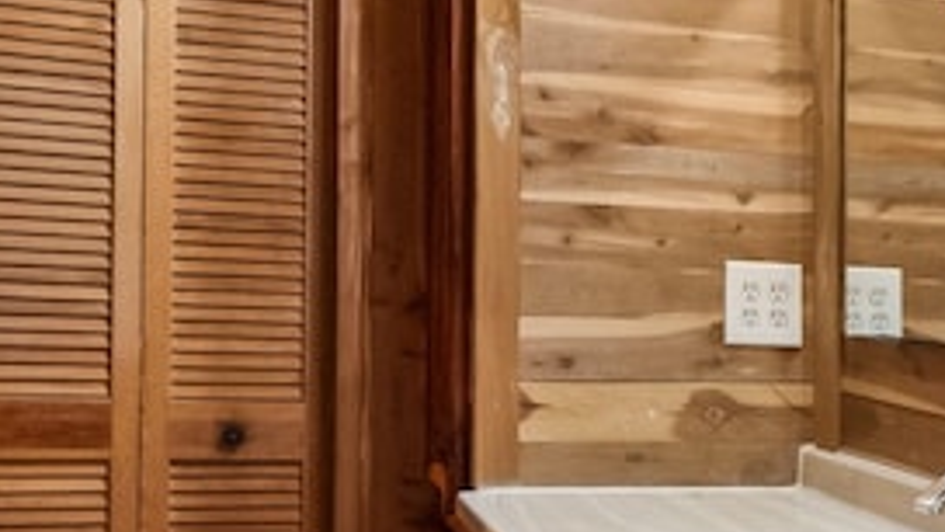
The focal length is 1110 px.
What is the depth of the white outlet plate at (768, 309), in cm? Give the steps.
Opposite edges: (763, 260), (763, 348)
Physical span ≈ 12.8 cm
Span in the image = 348 - 260 = 88 px
Depth = focal length × physical span / span in the image = 1110 × 12.8 / 88 = 161.5 cm
